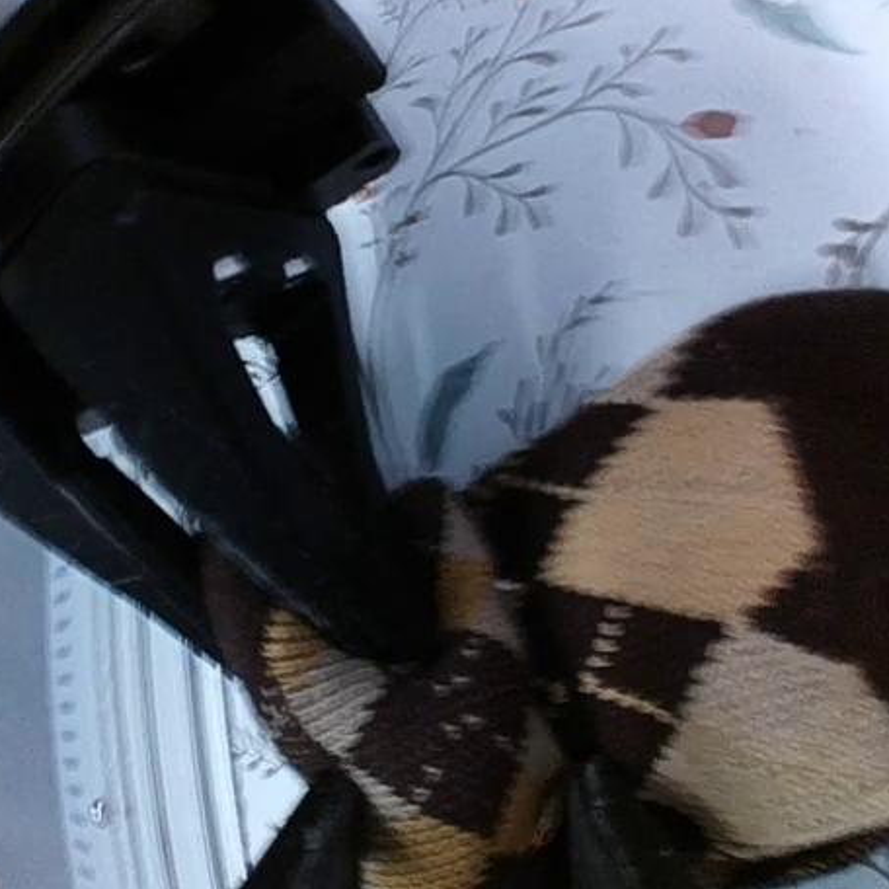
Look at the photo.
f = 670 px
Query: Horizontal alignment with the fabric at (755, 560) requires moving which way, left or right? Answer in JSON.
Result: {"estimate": "right"}
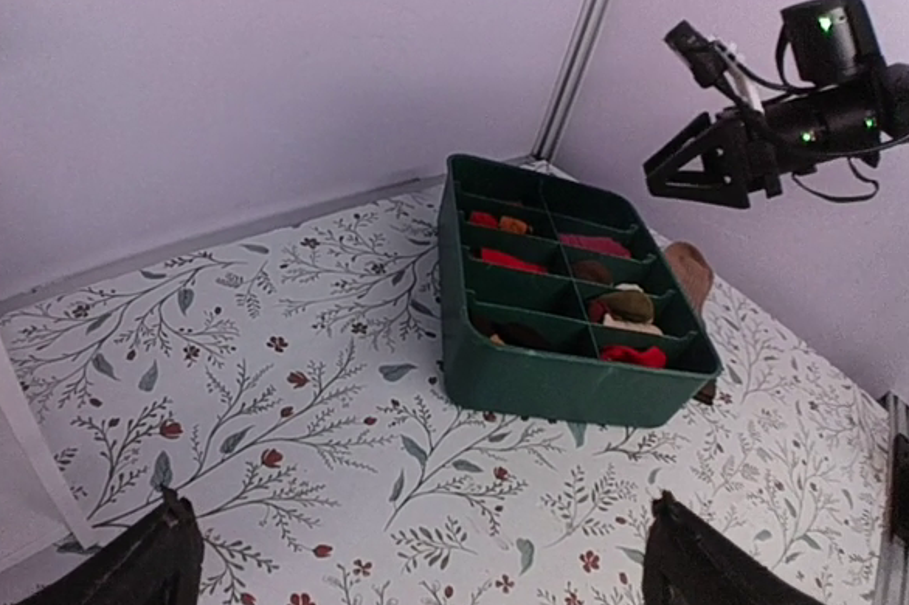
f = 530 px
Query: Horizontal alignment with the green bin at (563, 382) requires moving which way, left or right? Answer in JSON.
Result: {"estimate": "right"}
